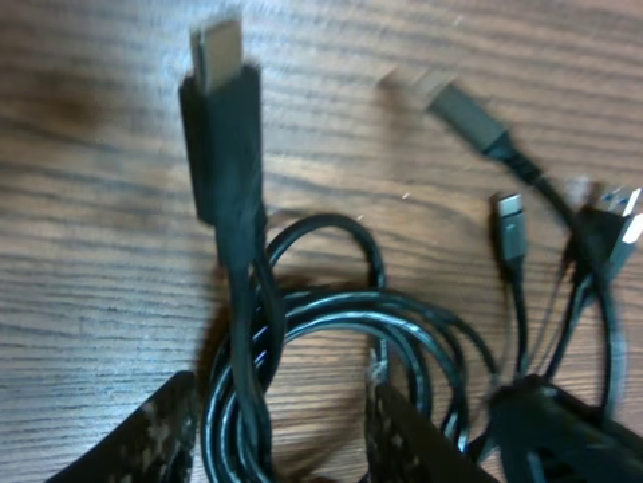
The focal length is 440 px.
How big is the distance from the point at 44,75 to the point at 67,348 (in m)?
0.074

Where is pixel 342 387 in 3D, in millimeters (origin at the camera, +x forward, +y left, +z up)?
(177, -8, -59)

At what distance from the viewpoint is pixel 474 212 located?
6.99 inches

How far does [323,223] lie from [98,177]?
6.9 centimetres

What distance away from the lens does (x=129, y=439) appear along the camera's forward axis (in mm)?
61

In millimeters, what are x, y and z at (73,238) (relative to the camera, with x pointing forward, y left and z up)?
(112, 67, 1)

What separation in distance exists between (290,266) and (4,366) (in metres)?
0.088

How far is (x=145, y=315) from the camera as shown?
128 mm

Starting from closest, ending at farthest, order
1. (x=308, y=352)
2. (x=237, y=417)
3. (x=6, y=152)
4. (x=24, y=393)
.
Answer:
(x=6, y=152)
(x=24, y=393)
(x=237, y=417)
(x=308, y=352)

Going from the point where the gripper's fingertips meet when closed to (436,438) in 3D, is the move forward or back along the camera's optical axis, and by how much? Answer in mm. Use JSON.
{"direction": "back", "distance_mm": 28}

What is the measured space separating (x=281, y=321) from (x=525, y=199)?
0.119m

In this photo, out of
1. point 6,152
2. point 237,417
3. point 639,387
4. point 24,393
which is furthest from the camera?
point 639,387

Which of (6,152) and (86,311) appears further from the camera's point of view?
(86,311)

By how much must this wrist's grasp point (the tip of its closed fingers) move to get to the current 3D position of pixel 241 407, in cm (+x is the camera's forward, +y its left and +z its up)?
(4.3, 1.7, -1.9)

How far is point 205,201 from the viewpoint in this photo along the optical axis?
3.51 inches

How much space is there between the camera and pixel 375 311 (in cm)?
15.7

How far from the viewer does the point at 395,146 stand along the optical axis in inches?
5.91

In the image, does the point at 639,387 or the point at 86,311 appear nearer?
the point at 86,311

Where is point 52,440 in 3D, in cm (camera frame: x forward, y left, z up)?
(12.7, 8.3, -6.1)

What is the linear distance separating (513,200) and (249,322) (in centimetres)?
11.9

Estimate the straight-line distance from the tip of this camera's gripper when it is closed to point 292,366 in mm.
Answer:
68

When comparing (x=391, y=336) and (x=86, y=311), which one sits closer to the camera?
(x=86, y=311)

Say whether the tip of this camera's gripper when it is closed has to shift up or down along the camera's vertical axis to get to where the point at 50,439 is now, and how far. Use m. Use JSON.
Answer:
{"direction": "down", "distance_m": 0.027}

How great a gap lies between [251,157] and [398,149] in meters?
0.077

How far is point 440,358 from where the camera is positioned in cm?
17.5

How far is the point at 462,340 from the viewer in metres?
0.201

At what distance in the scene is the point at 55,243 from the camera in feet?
0.360
